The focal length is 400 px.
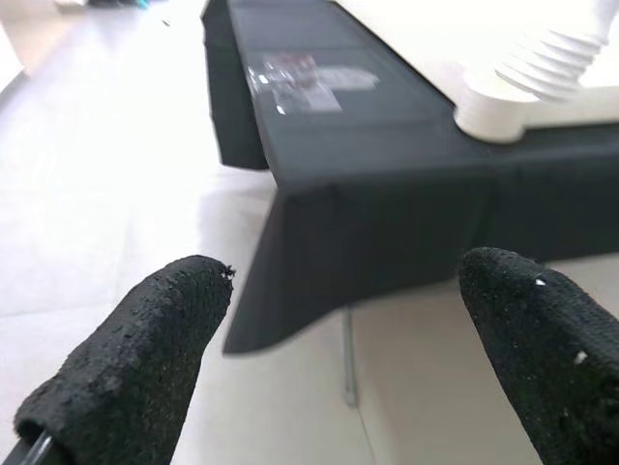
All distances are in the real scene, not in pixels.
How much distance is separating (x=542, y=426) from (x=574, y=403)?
0.036 ft

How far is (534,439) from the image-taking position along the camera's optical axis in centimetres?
7.4

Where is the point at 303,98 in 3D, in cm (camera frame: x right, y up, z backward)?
(-1.0, 14.2, -40.5)

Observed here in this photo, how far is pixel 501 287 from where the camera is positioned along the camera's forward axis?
0.084 meters

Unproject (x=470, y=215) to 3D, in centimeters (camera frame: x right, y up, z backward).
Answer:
(13.0, 1.6, -32.2)

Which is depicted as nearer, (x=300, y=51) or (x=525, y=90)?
(x=525, y=90)

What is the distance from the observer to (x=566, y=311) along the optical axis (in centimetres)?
6.9

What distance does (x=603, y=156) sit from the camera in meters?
0.326

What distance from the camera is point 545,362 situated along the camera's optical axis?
0.225 feet

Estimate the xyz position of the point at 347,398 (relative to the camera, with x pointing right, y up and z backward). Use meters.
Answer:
(0.083, -0.388, -0.935)

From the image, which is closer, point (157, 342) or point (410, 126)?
point (157, 342)

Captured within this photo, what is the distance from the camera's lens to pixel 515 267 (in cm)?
8.5

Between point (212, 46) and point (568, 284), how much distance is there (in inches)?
44.62

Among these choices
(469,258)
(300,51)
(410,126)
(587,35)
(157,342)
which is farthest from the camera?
(300,51)

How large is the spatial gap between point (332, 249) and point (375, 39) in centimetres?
41.5

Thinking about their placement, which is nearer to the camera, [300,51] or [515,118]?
[515,118]

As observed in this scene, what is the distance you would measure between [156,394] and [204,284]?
0.030 metres

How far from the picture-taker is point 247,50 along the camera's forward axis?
51.6cm

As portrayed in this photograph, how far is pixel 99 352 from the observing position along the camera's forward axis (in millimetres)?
61

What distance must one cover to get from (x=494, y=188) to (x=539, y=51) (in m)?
0.103

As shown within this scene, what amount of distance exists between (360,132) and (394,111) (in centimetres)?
5.8

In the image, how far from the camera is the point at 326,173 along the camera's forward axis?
0.966ft

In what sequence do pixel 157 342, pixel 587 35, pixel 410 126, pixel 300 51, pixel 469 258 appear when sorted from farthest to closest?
pixel 300 51 > pixel 410 126 > pixel 587 35 > pixel 469 258 > pixel 157 342
